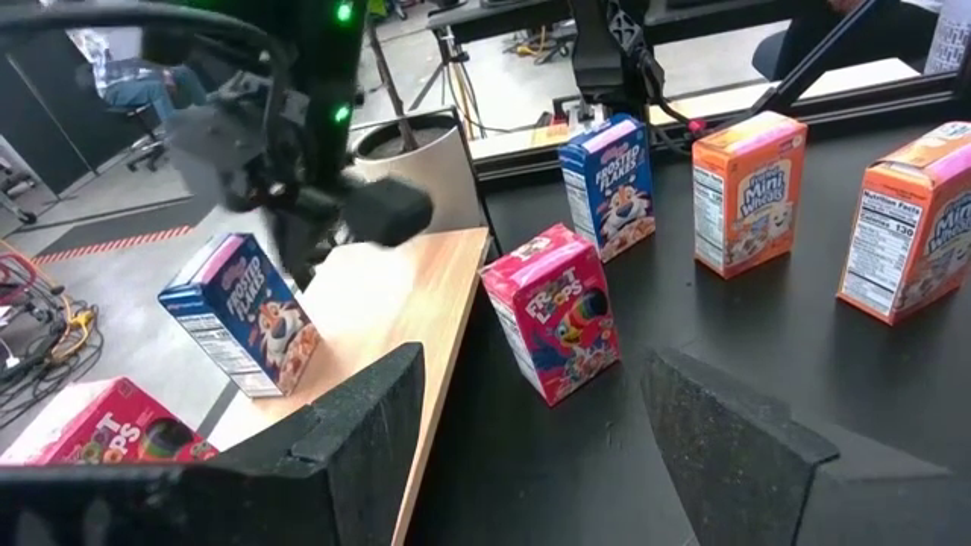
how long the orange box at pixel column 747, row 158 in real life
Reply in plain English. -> The real-world length of the orange box at pixel column 747, row 158 comes to approximately 5.0 inches.
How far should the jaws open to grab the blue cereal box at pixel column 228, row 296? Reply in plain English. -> The span of the blue cereal box at pixel column 228, row 296 from edge to edge is 3.1 inches.
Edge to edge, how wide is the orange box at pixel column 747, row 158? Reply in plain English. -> The width across the orange box at pixel column 747, row 158 works out to 3.3 inches.
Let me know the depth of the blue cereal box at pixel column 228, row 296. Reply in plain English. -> The blue cereal box at pixel column 228, row 296 lies at roughly 14.2 inches from the camera.
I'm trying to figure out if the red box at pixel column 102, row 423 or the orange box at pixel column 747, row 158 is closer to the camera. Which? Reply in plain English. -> Between the red box at pixel column 102, row 423 and the orange box at pixel column 747, row 158, the lens is nearest to the red box.
